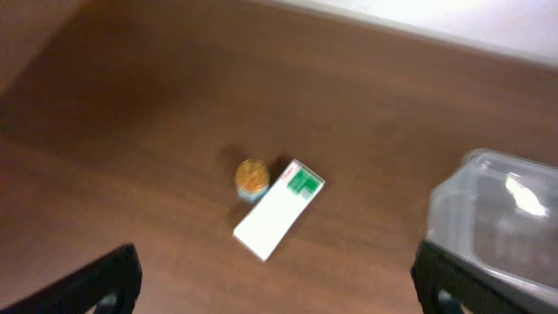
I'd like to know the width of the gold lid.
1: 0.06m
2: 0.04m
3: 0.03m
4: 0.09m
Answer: 2: 0.04m
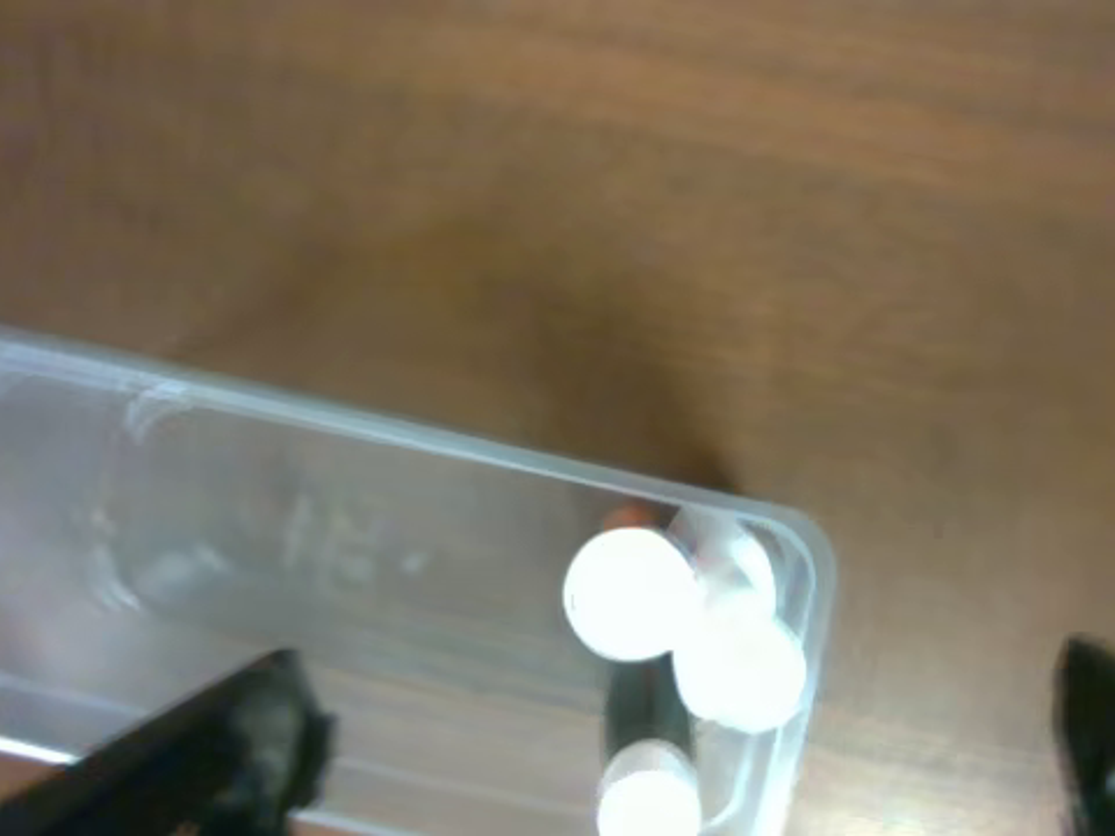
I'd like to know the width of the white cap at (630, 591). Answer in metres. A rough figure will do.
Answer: 0.04m
